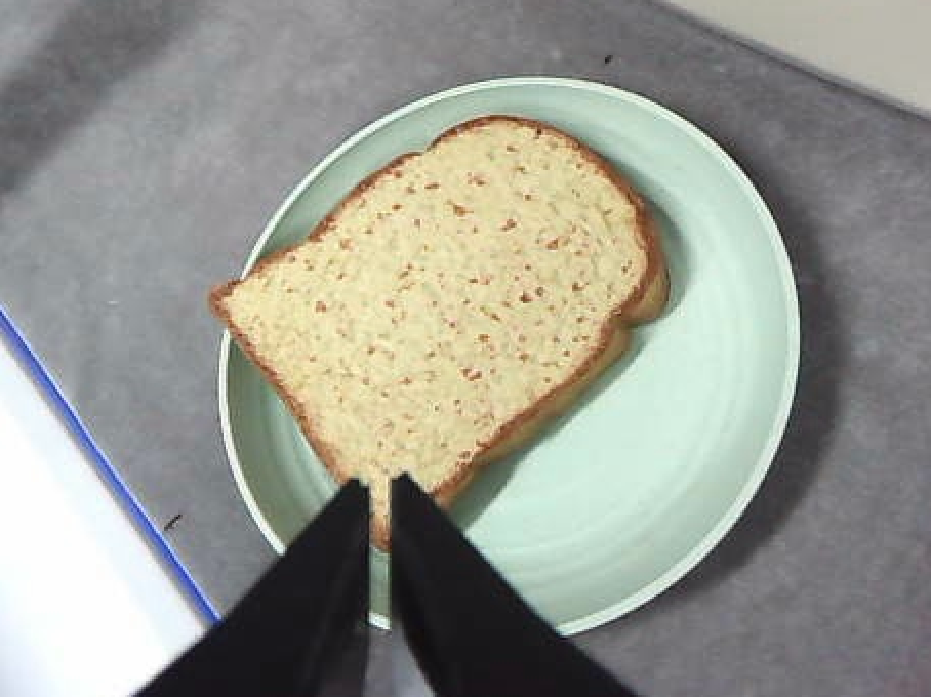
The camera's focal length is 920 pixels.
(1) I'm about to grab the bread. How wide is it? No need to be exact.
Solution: Approx. 137 mm.
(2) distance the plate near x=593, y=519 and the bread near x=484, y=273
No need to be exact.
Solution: Approx. 88 mm.
